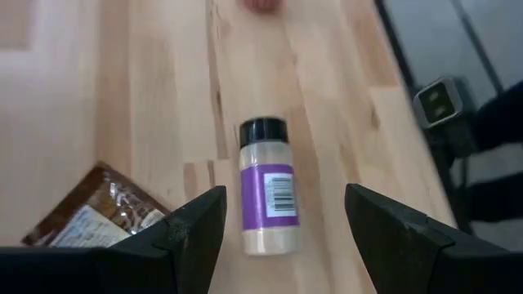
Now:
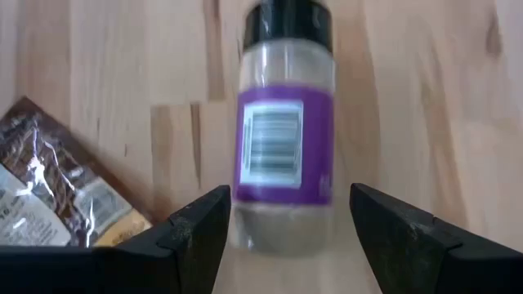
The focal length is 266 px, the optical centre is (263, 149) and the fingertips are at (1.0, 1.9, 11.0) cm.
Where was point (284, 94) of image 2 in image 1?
[268, 168]
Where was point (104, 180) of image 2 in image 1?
[158, 210]
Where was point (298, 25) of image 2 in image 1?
[271, 132]
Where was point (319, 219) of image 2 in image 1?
[295, 234]
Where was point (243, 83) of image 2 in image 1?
[244, 163]
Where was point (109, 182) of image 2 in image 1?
[162, 211]
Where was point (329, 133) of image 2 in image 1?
[292, 186]
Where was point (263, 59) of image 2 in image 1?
[255, 151]
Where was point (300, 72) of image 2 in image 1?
[274, 156]
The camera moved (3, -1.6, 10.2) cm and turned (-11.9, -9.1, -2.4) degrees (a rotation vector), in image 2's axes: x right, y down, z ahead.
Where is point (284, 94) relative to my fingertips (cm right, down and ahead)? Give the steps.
Same point in image 1: (268, 168)
Lens distortion: small
Without the rotation = (268, 168) rotated by (11.9, 9.1, 2.4) degrees = (311, 113)
Disparity in x = 311 - 284 = 27 px
Pixels from centre = 311 - 263 = 48 px
Depth = (focal length × move right - pixels from centre × move ahead) / disparity = (266 × 3 - 48 × 10.2) / 27 = (798 - 489.6) / 27 = 308.4 / 27 = 11.4 cm
Right of the camera = (x - centre x) × depth / focal length = (284 - 263) × 11.4 / 266 = 0.9 cm
Down from the camera = (y - centre y) × depth / focal length = (94 - 149) × 11.4 / 266 = -2.4 cm
From the fingertips = (right, down, depth) - fingertips = (0.9, -2.4, 11.4) - (1.0, 1.9, 11.0) = (-0.1, -4.3, 0.4) cm
Is that point where the fingertips would close? no
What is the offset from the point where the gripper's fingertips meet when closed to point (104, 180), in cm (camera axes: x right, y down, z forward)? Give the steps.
Same point in image 1: (158, 210)
Lens distortion: small
Without the rotation = (158, 210) rotated by (11.9, 9.1, 2.4) degrees = (205, 149)
Disparity in x = 205 - 104 = 101 px
Pixels from centre = 205 - 263 = -58 px
Depth = (focal length × move right - pixels from centre × move ahead) / disparity = (266 × 3 - (-58) × 10.2) / 101 = (798 - (-591.6)) / 101 = 1389.6 / 101 = 13.8 cm
Right of the camera = (x - centre x) × depth / focal length = (104 - 263) × 13.8 / 266 = -8.2 cm
Down from the camera = (y - centre y) × depth / focal length = (180 - 149) × 13.8 / 266 = 1.6 cm
From the fingertips = (right, down, depth) - fingertips = (-8.2, 1.6, 13.8) - (1.0, 1.9, 11.0) = (-9.2, -0.3, 2.8) cm
Is that point where the fingertips would close? no
